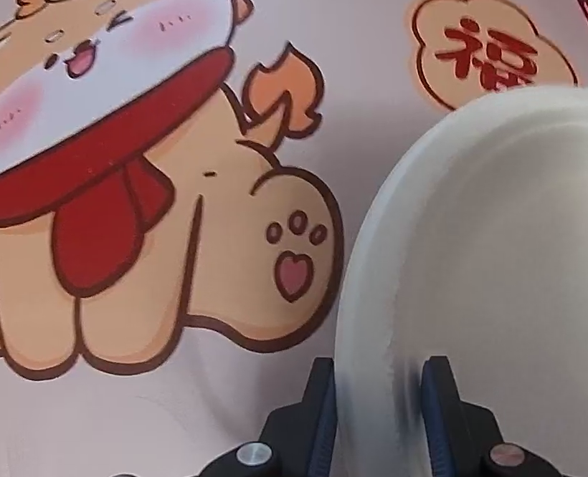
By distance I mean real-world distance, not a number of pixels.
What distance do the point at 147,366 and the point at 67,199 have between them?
0.08m

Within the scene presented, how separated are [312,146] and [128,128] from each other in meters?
0.08

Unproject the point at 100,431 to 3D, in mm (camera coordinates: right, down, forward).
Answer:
(-75, 69, 142)

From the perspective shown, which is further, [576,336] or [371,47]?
[371,47]

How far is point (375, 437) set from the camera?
0.342ft

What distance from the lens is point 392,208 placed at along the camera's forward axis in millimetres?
129

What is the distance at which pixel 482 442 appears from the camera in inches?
2.92

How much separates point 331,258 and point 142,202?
7.7 cm

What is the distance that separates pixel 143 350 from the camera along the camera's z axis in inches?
5.87

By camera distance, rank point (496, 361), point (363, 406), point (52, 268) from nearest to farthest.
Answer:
1. point (363, 406)
2. point (496, 361)
3. point (52, 268)

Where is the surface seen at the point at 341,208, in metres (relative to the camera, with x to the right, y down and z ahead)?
(0.017, -0.011, 0.159)

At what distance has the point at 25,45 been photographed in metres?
0.20

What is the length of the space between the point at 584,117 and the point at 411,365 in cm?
12.1

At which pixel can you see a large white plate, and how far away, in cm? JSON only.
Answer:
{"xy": [580, 293], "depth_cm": 13.8}

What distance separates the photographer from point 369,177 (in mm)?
162

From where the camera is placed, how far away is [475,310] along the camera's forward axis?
0.442 ft

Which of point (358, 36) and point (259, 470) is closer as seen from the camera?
point (259, 470)

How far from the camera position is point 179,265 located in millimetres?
157
